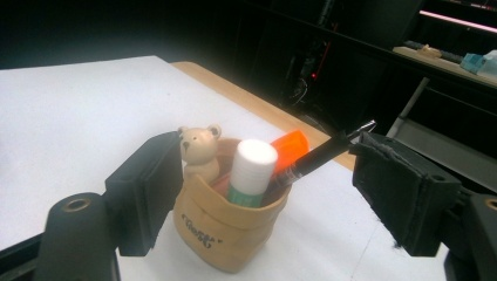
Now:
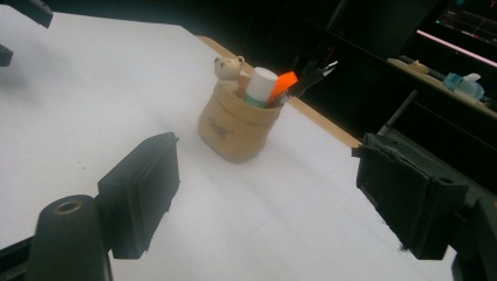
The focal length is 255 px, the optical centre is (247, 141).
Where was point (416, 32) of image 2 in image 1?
[419, 13]
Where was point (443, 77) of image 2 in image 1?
[459, 59]
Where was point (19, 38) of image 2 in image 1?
out of view
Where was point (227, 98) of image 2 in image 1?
[204, 195]
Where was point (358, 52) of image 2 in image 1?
[360, 46]
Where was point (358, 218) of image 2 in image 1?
out of view
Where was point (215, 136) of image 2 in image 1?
[196, 241]
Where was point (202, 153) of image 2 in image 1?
[181, 268]
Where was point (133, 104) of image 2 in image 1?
hidden
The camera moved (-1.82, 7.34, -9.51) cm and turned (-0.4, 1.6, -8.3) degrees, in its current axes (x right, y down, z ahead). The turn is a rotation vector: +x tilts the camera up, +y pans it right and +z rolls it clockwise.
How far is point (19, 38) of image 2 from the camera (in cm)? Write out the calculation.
Same point in image 1: out of view, so can't triangulate
Depth ≈ 34.3 cm
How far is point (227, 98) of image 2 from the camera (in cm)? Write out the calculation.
Same point in image 1: (204, 195)
Lens distortion: small
With the camera's turn undone = (204, 195) rotated by (0.4, -1.6, 8.3) degrees = (189, 186)
Parallax in y = 186 - 98 = 88 px
Pixels from centre = 186 - 141 = 45 px
Depth = (focal length × move down - pixels from centre × move ahead) / parallax = (255 × 7.34 - 45 × (-9.51)) / 88 = (1871.7 - (-427.95)) / 88 = 2299.65 / 88 = 26.1 cm
